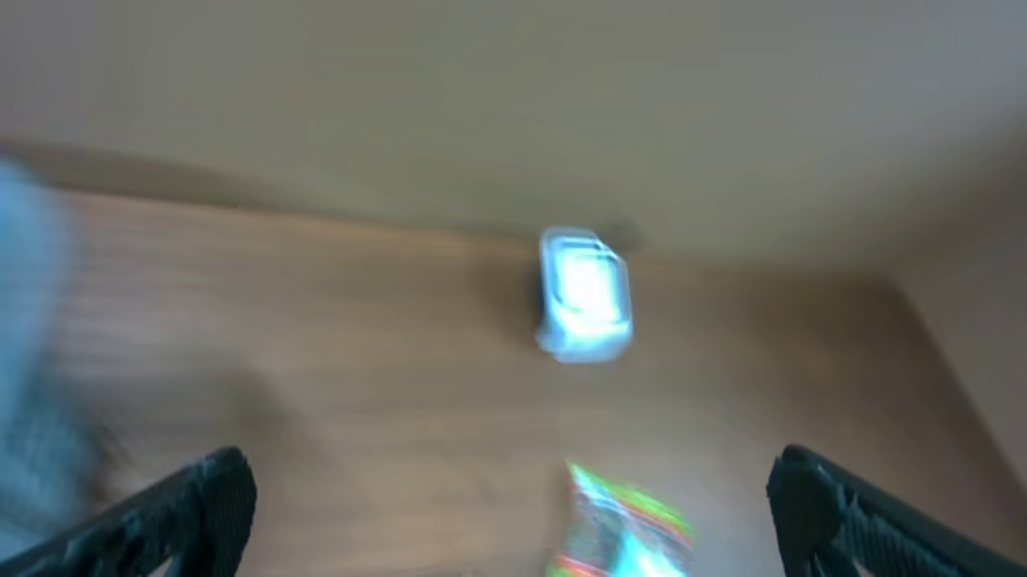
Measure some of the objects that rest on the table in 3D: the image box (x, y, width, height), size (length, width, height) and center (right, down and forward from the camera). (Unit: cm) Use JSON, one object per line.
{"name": "light blue plastic container", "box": [538, 228, 94, 134], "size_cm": [12.4, 11.7, 8.9], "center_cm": [8.1, 1.0, 63.0]}

